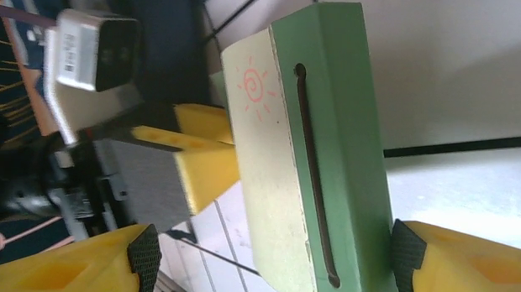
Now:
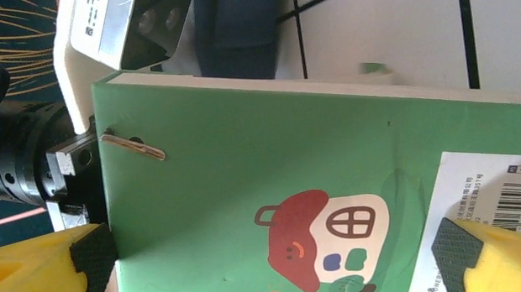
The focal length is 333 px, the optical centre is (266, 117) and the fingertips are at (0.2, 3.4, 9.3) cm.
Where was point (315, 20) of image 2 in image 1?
[229, 37]
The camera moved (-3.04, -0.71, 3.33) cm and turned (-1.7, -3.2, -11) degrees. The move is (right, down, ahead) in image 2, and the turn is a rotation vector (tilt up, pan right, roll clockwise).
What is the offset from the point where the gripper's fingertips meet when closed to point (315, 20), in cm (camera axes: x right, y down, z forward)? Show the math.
In image 1: (229, 37)
Lens distortion: small
Corrected for the turn = (229, 37) rotated by (1.7, 3.2, 11) degrees = (264, 23)
Parallax in x = 264 - 315 = -51 px
Pixels from centre = 264 - 266 = -2 px
Depth = (focal length * move right - pixels from centre * move ahead) / parallax = (333 * (-3.04) - (-2) * 3.33) / (-51) = (-1012.32 - (-6.66)) / (-51) = -1005.66 / (-51) = 19.7 cm
Right of the camera = (x - centre x) * depth / focal length = (315 - 266) * 19.7 / 333 = 2.9 cm
Down from the camera = (y - centre y) * depth / focal length = (20 - 117) * 19.7 / 333 = -5.7 cm
From the fingertips = (right, down, depth) - fingertips = (2.9, -5.7, 19.7) - (0.2, 3.4, 9.3) = (2.7, -9.1, 10.4) cm
Between the fingers? no
